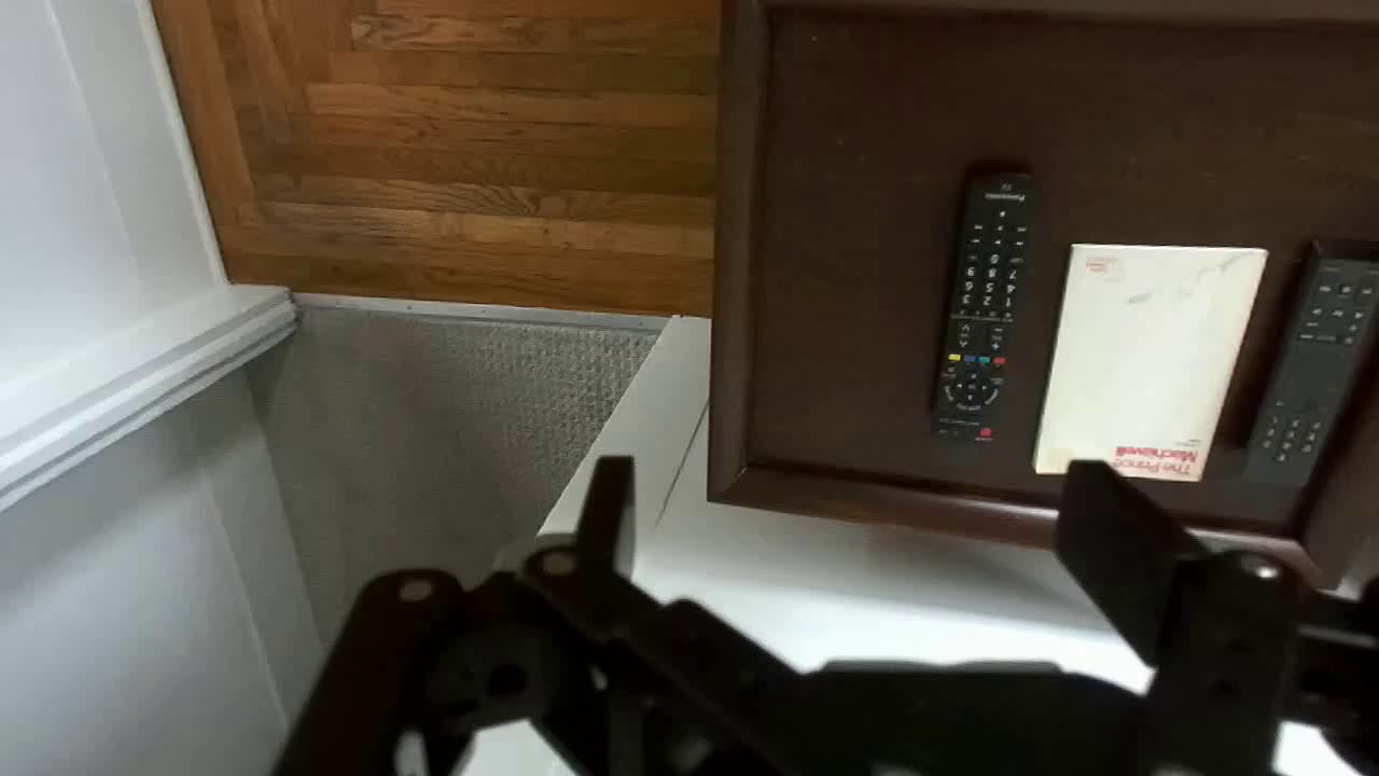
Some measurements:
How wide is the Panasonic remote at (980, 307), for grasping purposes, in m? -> 0.048
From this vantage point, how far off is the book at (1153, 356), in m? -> 0.580
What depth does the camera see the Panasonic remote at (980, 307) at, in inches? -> 22.6
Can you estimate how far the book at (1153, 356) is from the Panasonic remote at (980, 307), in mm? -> 133
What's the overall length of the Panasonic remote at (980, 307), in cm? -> 20.8
